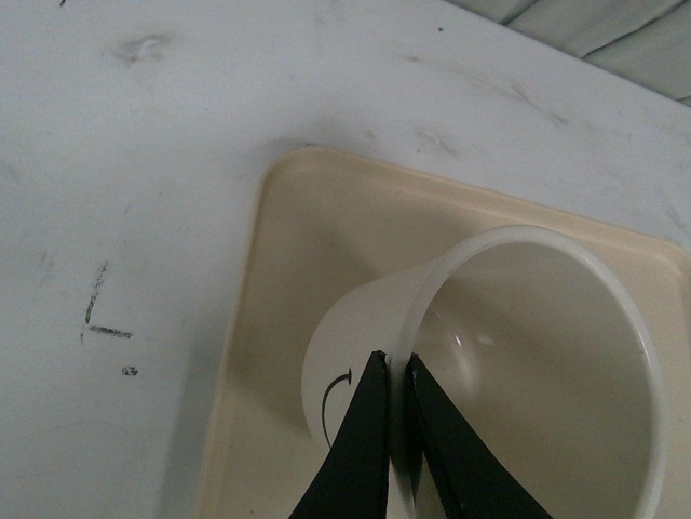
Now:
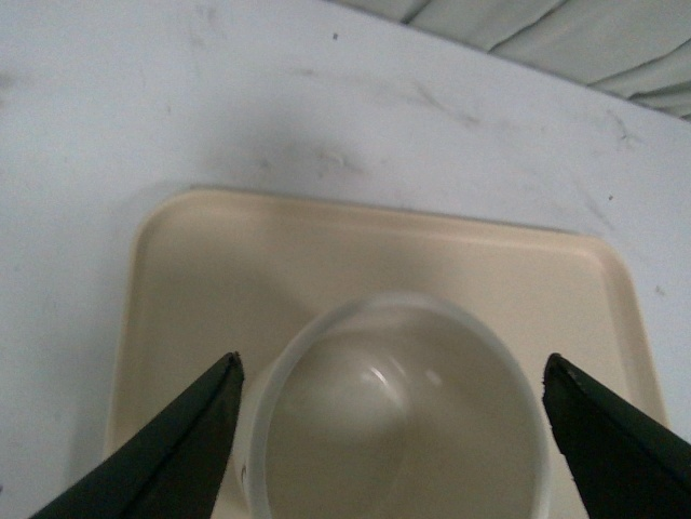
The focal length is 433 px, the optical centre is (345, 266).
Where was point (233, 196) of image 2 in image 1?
[344, 156]
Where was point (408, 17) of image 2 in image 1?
[508, 19]
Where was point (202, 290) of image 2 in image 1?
[311, 234]
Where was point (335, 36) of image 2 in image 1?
[440, 29]
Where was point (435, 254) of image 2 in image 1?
hidden
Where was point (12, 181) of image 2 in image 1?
[163, 120]
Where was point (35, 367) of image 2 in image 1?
[170, 276]
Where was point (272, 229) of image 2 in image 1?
[374, 191]
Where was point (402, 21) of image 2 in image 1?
[501, 22]
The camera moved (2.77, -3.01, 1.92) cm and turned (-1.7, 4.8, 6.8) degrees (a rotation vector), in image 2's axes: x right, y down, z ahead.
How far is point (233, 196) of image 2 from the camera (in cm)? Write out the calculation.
Same point in image 1: (344, 156)
Lens distortion: small
With the camera's turn undone = (344, 156) rotated by (1.7, -4.8, -6.8) degrees = (294, 145)
Disparity in x = 294 - 233 = 61 px
Pixels from centre = 294 - 345 = -51 px
Depth = (focal length × move right - pixels from centre × move ahead) / disparity = (433 × 2.77 - (-51) × 1.92) / 61 = (1199.41 - (-97.92)) / 61 = 1297.33 / 61 = 21.3 cm
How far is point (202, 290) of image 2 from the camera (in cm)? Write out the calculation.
Same point in image 1: (311, 234)
Lens distortion: small
With the camera's turn undone = (311, 234) rotated by (1.7, -4.8, -6.8) degrees = (270, 227)
Disparity in x = 270 - 202 = 68 px
Pixels from centre = 270 - 345 = -75 px
Depth = (focal length × move right - pixels from centre × move ahead) / disparity = (433 × 2.77 - (-75) × 1.92) / 68 = (1199.41 - (-144)) / 68 = 1343.41 / 68 = 19.8 cm
